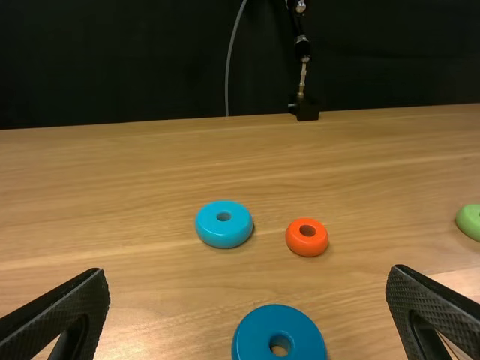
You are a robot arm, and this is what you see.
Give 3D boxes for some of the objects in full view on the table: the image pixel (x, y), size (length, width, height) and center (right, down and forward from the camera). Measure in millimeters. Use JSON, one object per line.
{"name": "orange ring", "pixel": [304, 236], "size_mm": [41, 34, 20], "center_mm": [66, 62, 298]}
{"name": "blue ring", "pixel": [221, 224], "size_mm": [56, 55, 21], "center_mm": [-16, 50, 314]}

